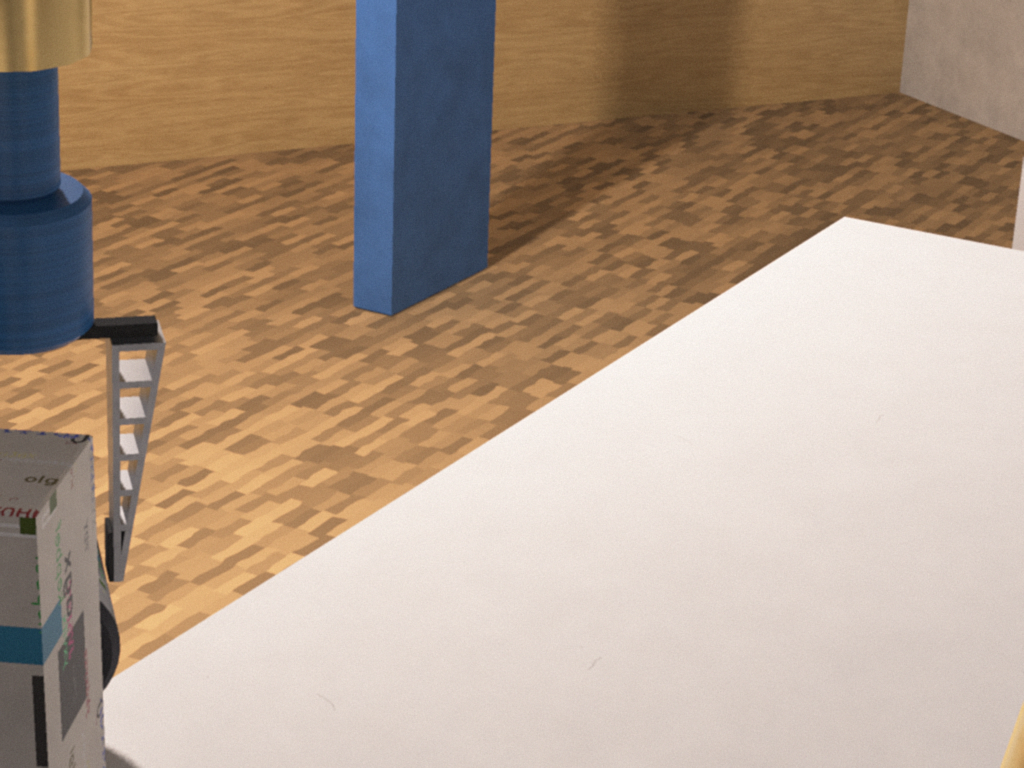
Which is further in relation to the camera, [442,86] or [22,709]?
[442,86]

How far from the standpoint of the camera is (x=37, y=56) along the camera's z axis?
84.2 centimetres

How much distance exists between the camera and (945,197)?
413.7 centimetres

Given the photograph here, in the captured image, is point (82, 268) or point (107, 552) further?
point (107, 552)

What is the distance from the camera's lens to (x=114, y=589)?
2507mm

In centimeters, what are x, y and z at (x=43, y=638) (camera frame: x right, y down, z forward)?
(-12.3, 6.7, 56.6)

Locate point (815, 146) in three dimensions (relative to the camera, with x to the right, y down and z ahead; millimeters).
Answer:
(627, -491, 4451)

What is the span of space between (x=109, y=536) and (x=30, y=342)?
117mm

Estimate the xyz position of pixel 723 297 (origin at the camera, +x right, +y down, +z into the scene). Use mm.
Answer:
(159, -65, 1619)

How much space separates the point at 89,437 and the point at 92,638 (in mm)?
60

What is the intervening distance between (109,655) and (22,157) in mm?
223

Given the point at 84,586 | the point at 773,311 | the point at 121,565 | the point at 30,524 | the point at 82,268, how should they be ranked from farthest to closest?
the point at 773,311
the point at 121,565
the point at 82,268
the point at 84,586
the point at 30,524

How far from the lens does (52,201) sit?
887 millimetres

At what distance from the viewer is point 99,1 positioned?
13.158 feet

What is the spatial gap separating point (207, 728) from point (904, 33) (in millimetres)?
4098

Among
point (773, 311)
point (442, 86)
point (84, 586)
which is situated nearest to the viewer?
point (84, 586)

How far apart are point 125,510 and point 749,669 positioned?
328 millimetres

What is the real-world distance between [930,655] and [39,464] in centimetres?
64.1

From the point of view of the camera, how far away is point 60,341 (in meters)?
0.900

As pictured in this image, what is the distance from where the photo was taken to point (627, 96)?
4.597 meters

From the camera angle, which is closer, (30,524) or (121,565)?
(30,524)

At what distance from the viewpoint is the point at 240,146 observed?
4.239 metres

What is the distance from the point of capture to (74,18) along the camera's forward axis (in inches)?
33.46
